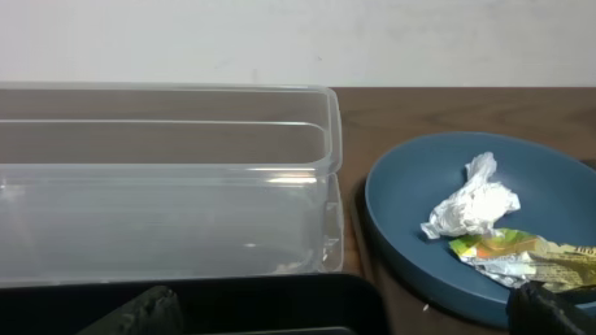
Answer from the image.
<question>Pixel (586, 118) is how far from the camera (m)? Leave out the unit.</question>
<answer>0.509</answer>
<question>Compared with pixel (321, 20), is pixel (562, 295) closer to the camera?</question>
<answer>yes</answer>
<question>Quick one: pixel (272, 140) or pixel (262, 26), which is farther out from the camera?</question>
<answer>pixel (262, 26)</answer>
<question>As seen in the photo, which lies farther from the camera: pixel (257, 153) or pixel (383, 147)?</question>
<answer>pixel (383, 147)</answer>
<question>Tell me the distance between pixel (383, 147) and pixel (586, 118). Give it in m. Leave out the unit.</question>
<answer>0.287</answer>
